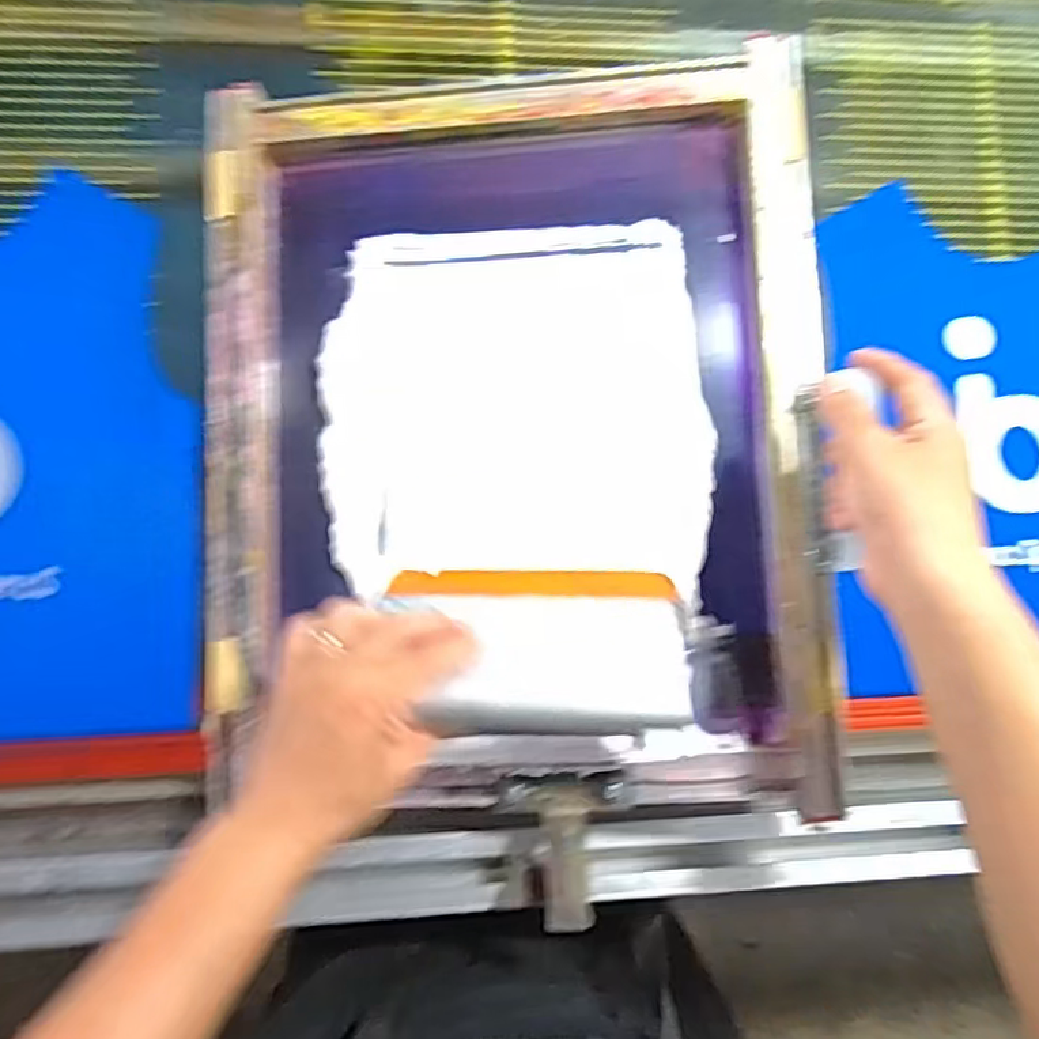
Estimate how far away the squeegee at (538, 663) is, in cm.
50.8
